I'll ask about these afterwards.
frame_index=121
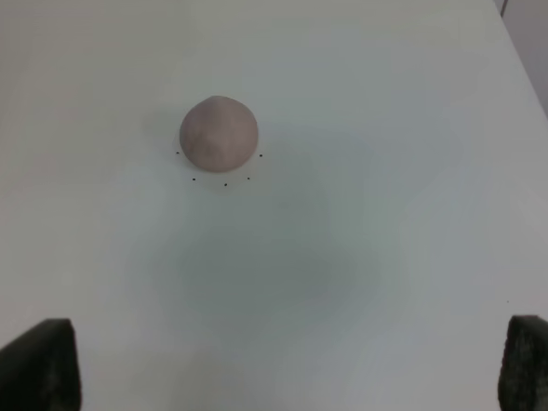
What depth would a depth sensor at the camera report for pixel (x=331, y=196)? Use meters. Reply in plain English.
By my estimate, pixel (x=331, y=196) is 0.493 metres from the camera.
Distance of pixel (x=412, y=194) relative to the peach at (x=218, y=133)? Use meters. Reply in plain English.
The peach at (x=218, y=133) and pixel (x=412, y=194) are 0.177 metres apart.
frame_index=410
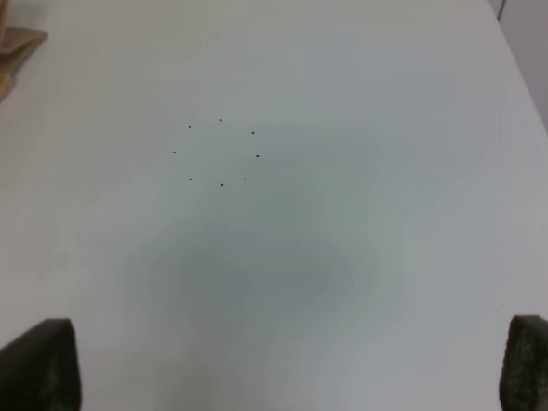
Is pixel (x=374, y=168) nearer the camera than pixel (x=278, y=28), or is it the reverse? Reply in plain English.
Between pixel (x=374, y=168) and pixel (x=278, y=28), the one that comes first in depth is pixel (x=374, y=168).
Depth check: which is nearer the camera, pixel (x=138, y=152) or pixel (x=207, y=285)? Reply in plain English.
Measured from the camera, the closer of pixel (x=138, y=152) and pixel (x=207, y=285) is pixel (x=207, y=285).
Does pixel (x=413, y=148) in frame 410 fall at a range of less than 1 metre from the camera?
Yes.
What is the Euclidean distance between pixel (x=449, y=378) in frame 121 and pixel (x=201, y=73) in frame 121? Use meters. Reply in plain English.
distance from pixel (x=449, y=378) in frame 121 to pixel (x=201, y=73) in frame 121 is roughly 0.382 metres
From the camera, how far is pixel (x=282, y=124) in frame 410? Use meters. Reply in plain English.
The camera sees pixel (x=282, y=124) in frame 410 at a depth of 0.553 metres.
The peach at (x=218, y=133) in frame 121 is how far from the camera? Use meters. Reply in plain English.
The peach at (x=218, y=133) in frame 121 has a depth from the camera of 0.472 metres.
